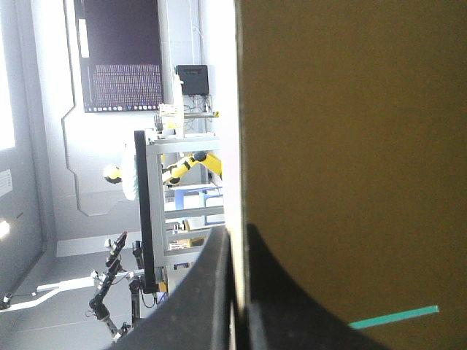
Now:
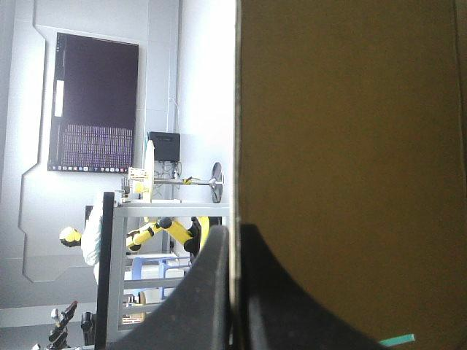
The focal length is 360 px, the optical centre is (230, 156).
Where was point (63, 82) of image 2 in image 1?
[84, 21]
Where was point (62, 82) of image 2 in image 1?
[84, 20]
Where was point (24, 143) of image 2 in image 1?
[58, 87]
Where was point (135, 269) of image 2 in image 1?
[177, 200]
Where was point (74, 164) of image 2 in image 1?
[108, 104]
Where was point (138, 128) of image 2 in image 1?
[164, 63]
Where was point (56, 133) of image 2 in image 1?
[86, 75]
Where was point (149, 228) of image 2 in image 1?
[185, 162]
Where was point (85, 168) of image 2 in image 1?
[119, 108]
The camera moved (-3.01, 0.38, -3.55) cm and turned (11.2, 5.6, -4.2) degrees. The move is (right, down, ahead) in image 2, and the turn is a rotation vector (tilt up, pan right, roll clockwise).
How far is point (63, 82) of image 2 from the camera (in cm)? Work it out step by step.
Match in image 1: (84, 21)
Lens distortion: small
Corrected for the turn = (84, 21) rotated by (-11.2, -5.6, 4.2) degrees = (59, 81)
Parallax in x = 59 - 63 = -4 px, too small to triangulate
Depth: about 453.6 cm
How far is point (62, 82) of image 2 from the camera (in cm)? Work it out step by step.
Match in image 1: (84, 20)
Lens distortion: small
Corrected for the turn = (84, 20) rotated by (-11.2, -5.6, 4.2) degrees = (59, 81)
Parallax in x = 59 - 62 = -3 px, too small to triangulate
Depth: about 453.4 cm
